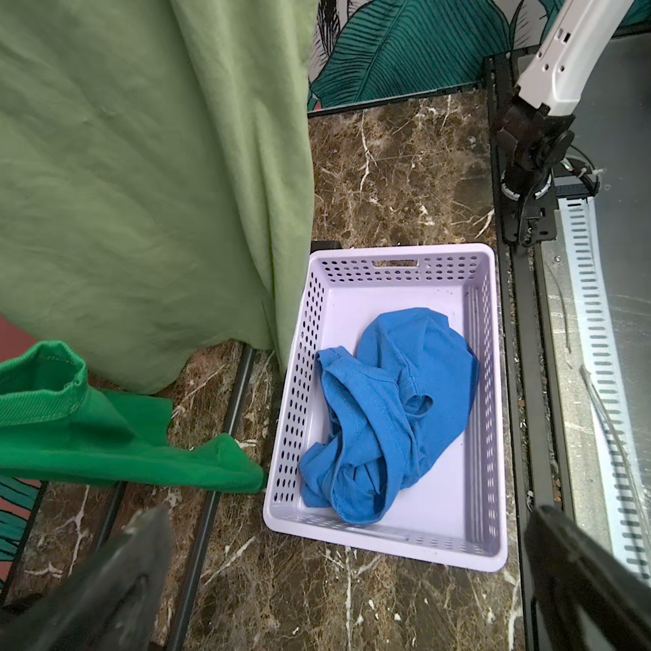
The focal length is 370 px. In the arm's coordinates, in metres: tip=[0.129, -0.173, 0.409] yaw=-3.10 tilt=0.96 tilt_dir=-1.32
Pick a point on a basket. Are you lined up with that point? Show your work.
Basket: pixel (441, 523)
Going straight down, the gripper lands at: (438, 511)
Gap right in the image ≈ 0.002 m
Gap up in the image ≈ -0.012 m
Image right, in the arm's axes = (cos(yaw), sin(yaw)) = (cos(-3.10), sin(-3.10)) = (-0.999, -0.042)
Image up, in the arm's axes = (-sin(yaw), cos(yaw)) = (0.042, -0.999)
Move = gap right × image right + gap up × image up = 0.002 × (-0.999, -0.042) + (-0.012) × (0.042, -0.999) = (-0.003, 0.012) m
New position = tip + move = (0.129, -0.173) + (-0.003, 0.012) = (0.126, -0.161) m
Length of the move = √((-0.003)² + 0.012²) = 0.012 m
Lined up (within 0.02 m)? 0.012 < 0.02, so yes
